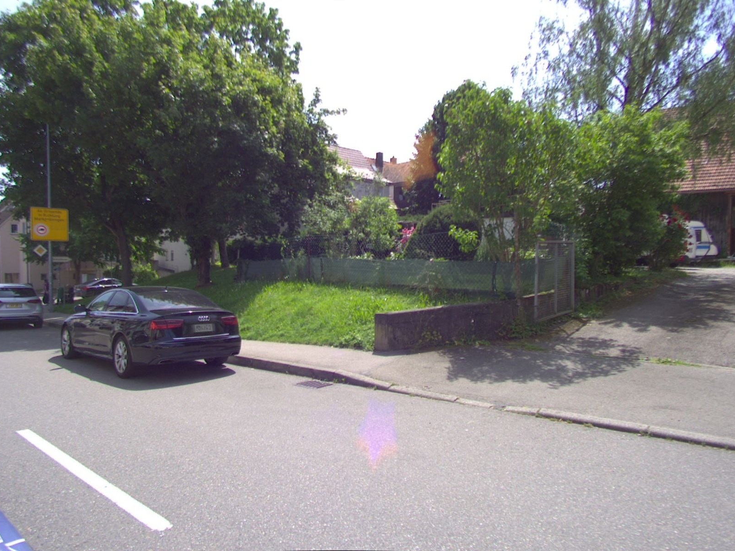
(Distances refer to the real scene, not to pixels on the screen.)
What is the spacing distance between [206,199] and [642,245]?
50.5 feet

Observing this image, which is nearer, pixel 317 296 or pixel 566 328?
pixel 566 328

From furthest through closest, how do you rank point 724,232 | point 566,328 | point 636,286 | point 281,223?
point 724,232
point 281,223
point 636,286
point 566,328

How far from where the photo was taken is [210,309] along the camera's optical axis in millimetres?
7907

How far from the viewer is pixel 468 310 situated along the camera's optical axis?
27.6ft

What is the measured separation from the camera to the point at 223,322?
7440 mm

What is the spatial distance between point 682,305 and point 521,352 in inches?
221

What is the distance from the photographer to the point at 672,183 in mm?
11369

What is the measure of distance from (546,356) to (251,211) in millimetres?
11560

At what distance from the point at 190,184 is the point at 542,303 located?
1599cm

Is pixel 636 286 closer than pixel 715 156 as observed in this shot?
Yes

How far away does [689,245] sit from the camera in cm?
1679

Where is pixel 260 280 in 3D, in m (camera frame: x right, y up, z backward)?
(-3.79, -0.16, -15.97)

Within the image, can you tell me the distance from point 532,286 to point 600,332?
4.60 ft

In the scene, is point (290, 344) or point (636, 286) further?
point (636, 286)

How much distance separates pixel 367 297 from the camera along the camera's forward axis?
35.9 feet

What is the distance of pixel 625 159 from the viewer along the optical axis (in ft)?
34.8

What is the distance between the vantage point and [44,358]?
9.54 meters

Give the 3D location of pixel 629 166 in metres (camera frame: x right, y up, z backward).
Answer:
(5.81, 2.35, -10.54)

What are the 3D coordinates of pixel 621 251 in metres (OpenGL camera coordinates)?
(7.48, 0.69, -14.02)

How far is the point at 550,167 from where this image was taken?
9205mm

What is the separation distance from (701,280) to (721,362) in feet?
37.9

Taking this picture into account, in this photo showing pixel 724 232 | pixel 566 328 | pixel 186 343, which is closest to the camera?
pixel 186 343
